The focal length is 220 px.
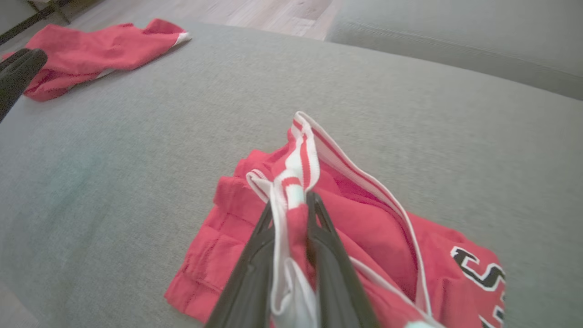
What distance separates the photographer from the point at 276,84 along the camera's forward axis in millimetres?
289

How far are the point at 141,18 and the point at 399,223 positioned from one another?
1.762 m

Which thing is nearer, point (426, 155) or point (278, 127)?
point (426, 155)

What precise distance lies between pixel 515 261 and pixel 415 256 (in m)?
0.100

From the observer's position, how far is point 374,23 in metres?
0.435

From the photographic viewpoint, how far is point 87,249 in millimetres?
216

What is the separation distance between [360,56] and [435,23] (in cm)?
21.6

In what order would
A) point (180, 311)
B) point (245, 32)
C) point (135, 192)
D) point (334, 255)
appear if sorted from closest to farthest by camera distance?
point (334, 255) → point (180, 311) → point (135, 192) → point (245, 32)

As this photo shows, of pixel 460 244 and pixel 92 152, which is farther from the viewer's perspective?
pixel 92 152

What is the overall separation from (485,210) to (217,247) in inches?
8.98

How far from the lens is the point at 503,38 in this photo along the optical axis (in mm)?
370

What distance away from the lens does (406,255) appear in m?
0.142

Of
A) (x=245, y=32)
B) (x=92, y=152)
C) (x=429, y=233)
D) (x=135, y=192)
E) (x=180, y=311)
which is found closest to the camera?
(x=429, y=233)

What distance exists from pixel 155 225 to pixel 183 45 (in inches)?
12.50

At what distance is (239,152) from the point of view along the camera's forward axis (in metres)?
0.238

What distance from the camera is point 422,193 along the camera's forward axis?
0.199 m

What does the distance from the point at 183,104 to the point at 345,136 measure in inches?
8.11

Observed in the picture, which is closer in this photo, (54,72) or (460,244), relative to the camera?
(460,244)

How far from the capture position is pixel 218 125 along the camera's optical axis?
25.9 centimetres

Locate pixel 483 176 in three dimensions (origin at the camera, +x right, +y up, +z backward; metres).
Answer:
(0.178, 0.006, -0.204)

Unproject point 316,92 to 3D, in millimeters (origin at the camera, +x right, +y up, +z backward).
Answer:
(30, 110, -275)

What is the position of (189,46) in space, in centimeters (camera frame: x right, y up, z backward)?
(-16.9, 22.5, -36.5)

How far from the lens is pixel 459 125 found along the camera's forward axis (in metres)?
0.236
